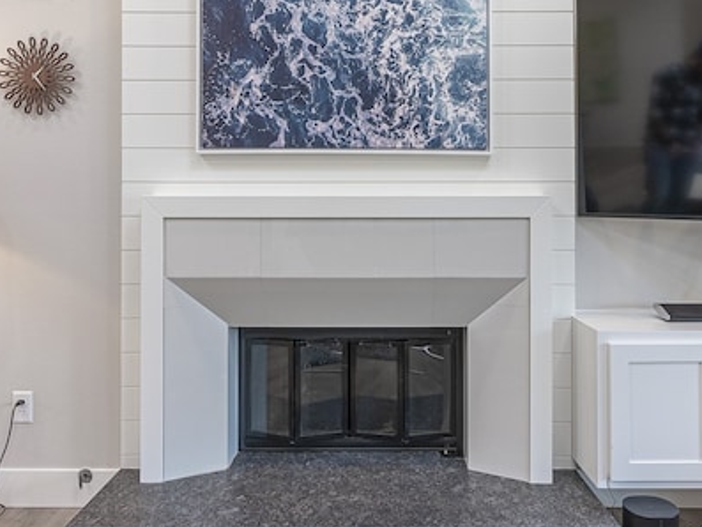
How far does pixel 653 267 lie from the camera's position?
8.29 feet

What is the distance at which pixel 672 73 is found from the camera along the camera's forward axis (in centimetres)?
224

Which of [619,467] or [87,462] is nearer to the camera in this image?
[619,467]

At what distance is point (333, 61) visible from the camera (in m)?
2.36

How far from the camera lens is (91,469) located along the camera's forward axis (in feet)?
8.65

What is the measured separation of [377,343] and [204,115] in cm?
105

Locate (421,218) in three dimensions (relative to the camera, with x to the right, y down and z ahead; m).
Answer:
(0.24, -0.16, 2.31)

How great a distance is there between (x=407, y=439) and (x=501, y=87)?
1.34m

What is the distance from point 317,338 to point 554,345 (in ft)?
2.84

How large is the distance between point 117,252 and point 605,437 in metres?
1.83

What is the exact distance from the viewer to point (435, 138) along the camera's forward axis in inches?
93.4

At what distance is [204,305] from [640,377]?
149cm

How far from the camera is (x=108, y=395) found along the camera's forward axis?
2.62m

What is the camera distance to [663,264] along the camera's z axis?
252 centimetres

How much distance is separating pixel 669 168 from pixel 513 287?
662 millimetres

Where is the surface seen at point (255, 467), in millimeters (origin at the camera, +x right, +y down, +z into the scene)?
(-338, 724, 2472)

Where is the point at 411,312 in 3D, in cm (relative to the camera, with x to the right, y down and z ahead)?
(22, 17, 244)

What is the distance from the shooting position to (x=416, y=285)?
92.6 inches

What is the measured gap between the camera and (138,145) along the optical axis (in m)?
2.44
